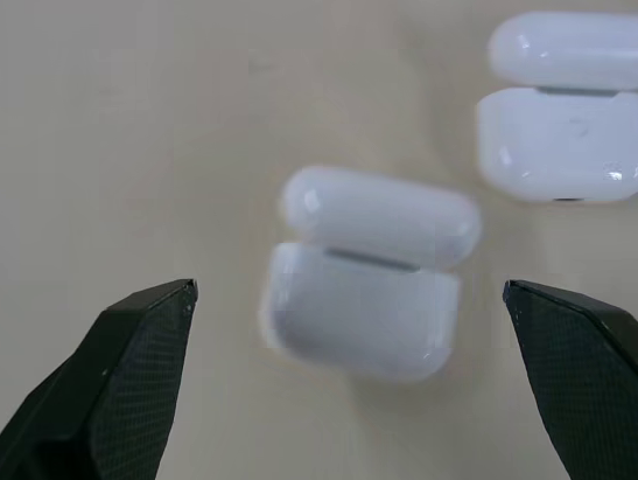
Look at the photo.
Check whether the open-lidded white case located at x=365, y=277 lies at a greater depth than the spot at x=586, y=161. No
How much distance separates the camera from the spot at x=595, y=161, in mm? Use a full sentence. From where the picture was taken, the spot at x=595, y=161 is about 130 mm away.
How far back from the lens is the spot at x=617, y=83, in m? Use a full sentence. The z-distance from the camera to the spot at x=617, y=83 is 0.132 m.
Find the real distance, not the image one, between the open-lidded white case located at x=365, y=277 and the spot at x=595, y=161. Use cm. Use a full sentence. Measured point to point, the open-lidded white case located at x=365, y=277 and the spot at x=595, y=161 are 7.8 cm apart.
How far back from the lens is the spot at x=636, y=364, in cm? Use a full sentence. Along the camera's viewing axis, the spot at x=636, y=364 is 6.3 cm out.
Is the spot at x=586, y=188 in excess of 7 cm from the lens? Yes
